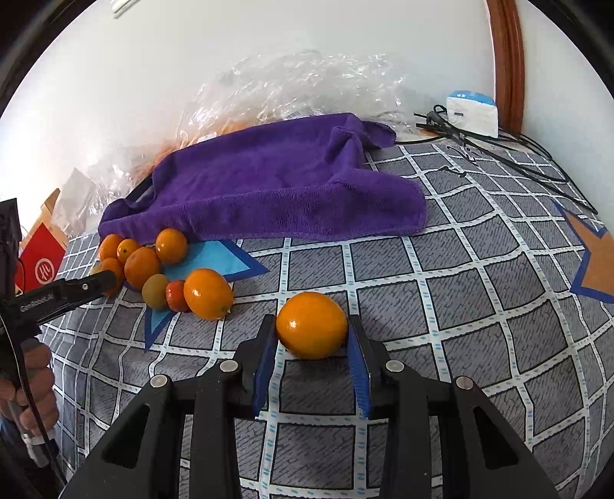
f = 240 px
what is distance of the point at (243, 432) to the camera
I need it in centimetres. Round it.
About 9 centimetres.
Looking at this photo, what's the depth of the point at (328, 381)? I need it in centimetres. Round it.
Its depth is about 11 centimetres.
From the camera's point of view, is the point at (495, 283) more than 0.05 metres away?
yep
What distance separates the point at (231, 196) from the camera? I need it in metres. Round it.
That's 0.17 metres.
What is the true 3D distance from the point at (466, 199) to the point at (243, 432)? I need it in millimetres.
approx 222 millimetres
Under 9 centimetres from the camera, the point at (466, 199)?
nope
